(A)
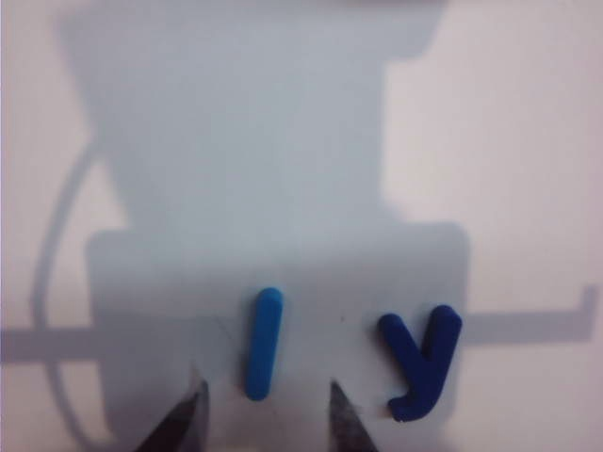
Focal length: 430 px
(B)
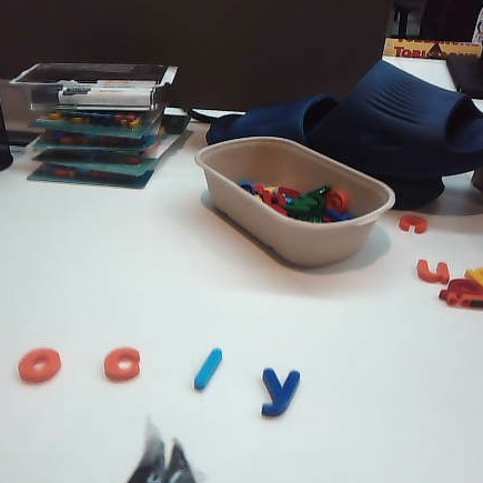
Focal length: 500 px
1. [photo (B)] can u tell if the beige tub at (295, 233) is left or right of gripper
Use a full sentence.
To line up with the beige tub at (295, 233), the gripper must shift right.
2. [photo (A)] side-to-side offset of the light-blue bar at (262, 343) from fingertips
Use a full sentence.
Lining my fingers up with the light-blue bar at (262, 343) takes a sideways move of 4 millimeters left.
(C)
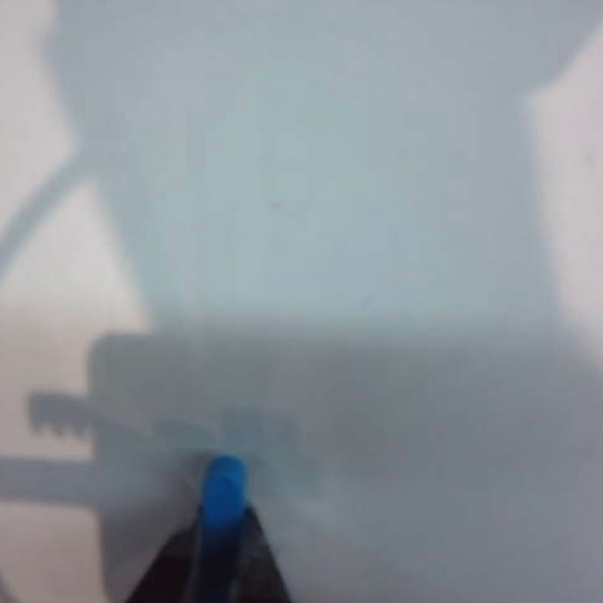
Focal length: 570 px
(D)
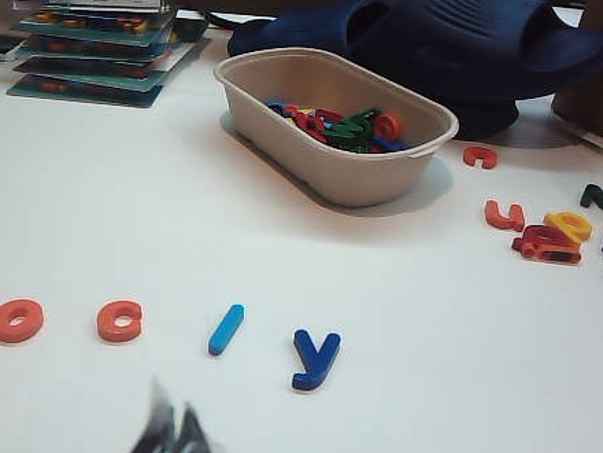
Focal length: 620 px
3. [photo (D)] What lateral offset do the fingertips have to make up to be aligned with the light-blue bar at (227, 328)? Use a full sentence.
The TCP must translate sideways to align with the light-blue bar at (227, 328), by 2 millimeters right.
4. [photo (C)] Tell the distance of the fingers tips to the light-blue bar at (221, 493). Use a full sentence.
The light-blue bar at (221, 493) lies roughly 5 millimeters from the fingertips.
